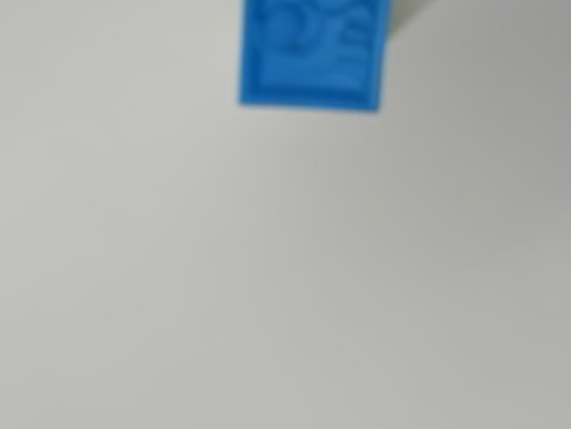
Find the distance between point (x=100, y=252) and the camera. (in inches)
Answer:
19.8 inches
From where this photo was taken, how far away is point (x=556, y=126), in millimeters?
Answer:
472 millimeters
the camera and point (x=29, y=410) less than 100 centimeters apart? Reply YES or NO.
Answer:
YES
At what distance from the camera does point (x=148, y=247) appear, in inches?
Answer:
19.7 inches
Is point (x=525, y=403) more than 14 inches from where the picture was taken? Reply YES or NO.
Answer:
YES
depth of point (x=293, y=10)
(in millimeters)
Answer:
356 millimeters
